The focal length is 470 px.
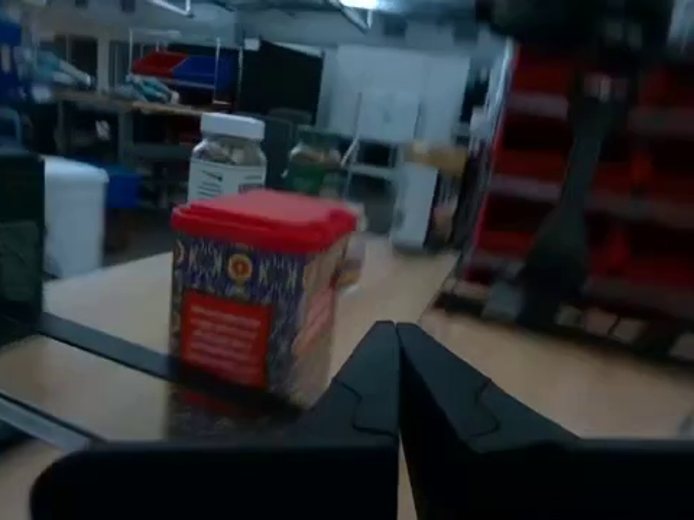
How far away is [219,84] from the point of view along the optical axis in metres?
4.157

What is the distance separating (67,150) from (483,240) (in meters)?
3.015

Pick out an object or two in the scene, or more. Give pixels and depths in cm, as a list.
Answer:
- red tin (259, 295): 14.0 cm

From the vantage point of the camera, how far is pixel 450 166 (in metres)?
0.465

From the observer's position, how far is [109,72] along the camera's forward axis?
4.140m

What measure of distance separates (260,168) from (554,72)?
5.927 feet

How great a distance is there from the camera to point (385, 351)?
0.286ft

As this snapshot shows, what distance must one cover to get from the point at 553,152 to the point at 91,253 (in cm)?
245.7

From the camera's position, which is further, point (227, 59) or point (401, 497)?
point (227, 59)

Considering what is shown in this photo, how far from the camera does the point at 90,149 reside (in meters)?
3.555

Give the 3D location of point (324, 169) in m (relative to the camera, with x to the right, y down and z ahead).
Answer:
(-0.019, -0.079, 0.413)

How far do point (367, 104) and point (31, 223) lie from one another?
17.224 ft

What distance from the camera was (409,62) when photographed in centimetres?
499.7

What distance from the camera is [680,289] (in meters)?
1.747

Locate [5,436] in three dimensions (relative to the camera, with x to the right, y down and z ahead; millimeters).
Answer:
(-253, 131, 346)

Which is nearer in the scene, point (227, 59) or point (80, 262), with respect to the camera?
point (80, 262)

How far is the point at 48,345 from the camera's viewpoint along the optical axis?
206mm

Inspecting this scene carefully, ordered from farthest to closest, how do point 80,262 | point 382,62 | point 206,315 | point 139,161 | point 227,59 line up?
point 382,62, point 227,59, point 139,161, point 80,262, point 206,315
